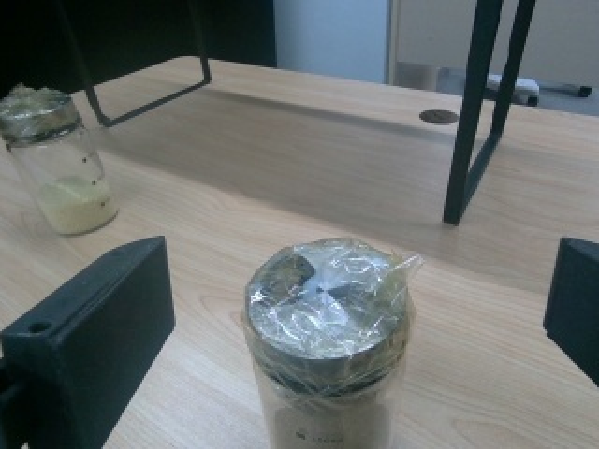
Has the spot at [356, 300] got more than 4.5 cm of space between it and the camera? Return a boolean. True
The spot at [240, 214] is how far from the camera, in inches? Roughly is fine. About 16 in from the camera.
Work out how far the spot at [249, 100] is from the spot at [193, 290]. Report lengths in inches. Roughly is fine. I'd say 18 in.
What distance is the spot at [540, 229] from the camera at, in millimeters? 351 mm.
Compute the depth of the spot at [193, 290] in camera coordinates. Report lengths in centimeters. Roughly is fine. Estimated at 33 cm.
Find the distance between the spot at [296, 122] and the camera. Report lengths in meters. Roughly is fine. It's roughly 0.60 m from the lens.
